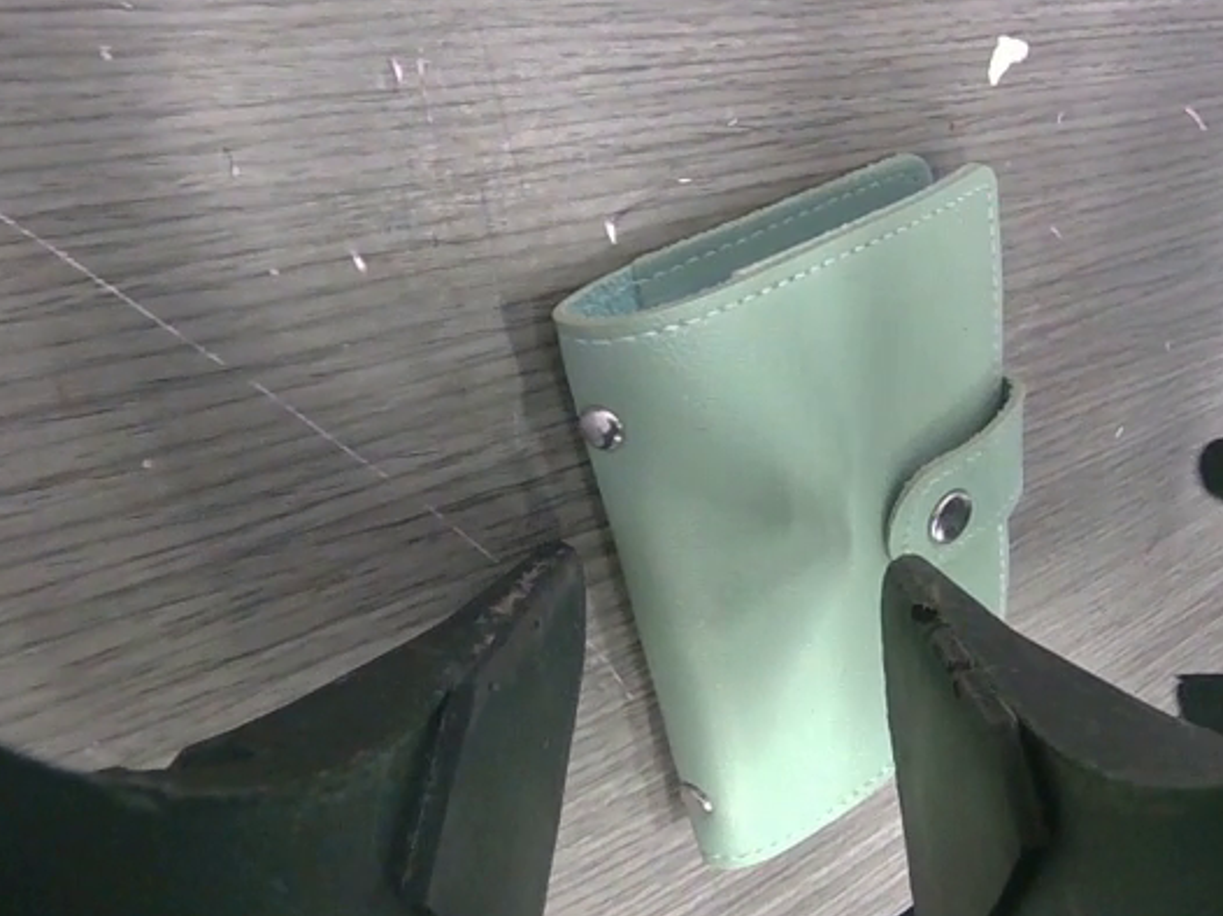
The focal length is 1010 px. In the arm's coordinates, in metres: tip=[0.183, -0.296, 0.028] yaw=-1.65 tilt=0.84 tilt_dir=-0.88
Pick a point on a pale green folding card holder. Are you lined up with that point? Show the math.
Pale green folding card holder: at (796, 396)
Spot straight below the gripper: (727, 575)
Gap right in the image ≈ 0.008 m
Gap up in the image ≈ 0.028 m
Image right, in the arm's axes = (cos(yaw), sin(yaw)) = (cos(-1.65), sin(-1.65)) = (-0.079, -0.997)
Image up, in the arm's axes = (-sin(yaw), cos(yaw)) = (0.997, -0.079)
Move = gap right × image right + gap up × image up = 0.008 × (-0.079, -0.997) + 0.028 × (0.997, -0.079) = (0.027, -0.010) m
New position = tip + move = (0.183, -0.296) + (0.027, -0.010) = (0.210, -0.306) m
Distance to move = √(0.027² + (-0.010)²) = 0.029 m
Lined up (within 0.02 m)? 0.029 ≥ 0.02, so no
